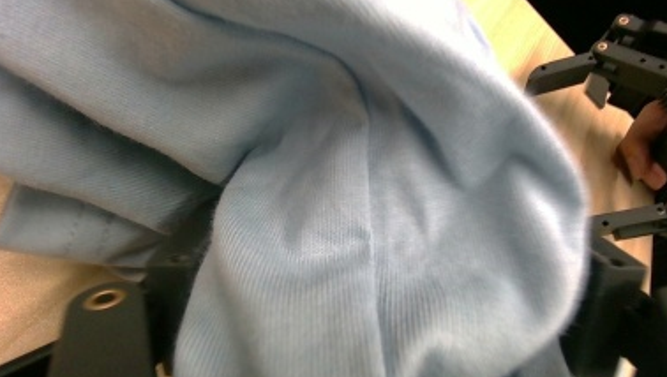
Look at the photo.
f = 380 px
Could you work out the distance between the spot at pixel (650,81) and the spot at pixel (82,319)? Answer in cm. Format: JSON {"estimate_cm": 29.0}
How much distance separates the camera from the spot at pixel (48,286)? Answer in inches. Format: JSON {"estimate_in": 4.0}
